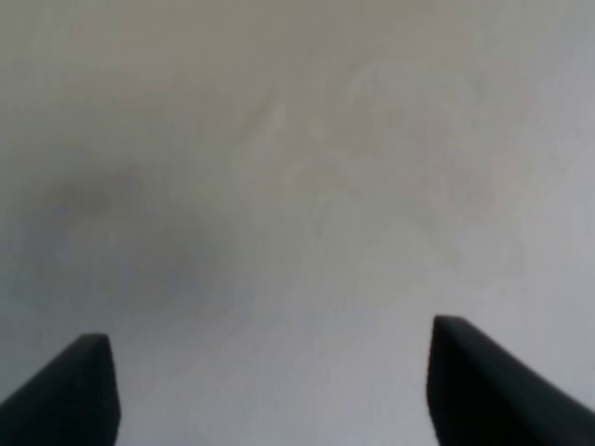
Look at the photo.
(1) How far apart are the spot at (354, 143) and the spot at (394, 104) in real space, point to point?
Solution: 3.9 cm
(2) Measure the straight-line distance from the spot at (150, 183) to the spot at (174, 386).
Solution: 12.5 cm
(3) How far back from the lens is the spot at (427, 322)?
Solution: 34.5 cm
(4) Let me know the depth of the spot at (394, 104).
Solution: 38.1 cm
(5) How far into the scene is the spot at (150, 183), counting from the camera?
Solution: 35.7 cm
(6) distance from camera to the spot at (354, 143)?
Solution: 37.2 cm
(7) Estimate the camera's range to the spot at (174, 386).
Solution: 32.8 cm
